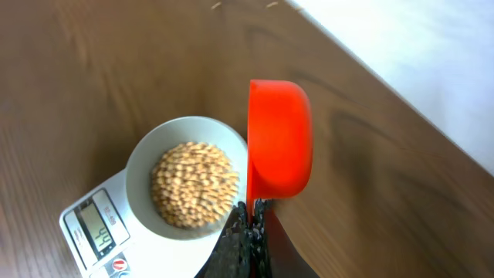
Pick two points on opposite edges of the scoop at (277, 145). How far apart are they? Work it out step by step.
Physical size ≈ 2.5 cm
Opposite edges: (248, 145), (312, 147)
Size in the image = √((312 − 248)² + (147 − 145)²) = 64 px
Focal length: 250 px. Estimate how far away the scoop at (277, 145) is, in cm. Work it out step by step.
Distance from the camera = focal length × physical size / size in the image = 250 × 2.5 / 64 = 9.8 cm
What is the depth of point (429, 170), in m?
0.328
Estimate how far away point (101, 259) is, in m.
0.263
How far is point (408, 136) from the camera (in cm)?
34.7
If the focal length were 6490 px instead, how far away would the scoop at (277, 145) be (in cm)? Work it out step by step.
Distance from the camera = focal length × physical size / size in the image = 6490 × 2.5 / 64 = 253.5 cm
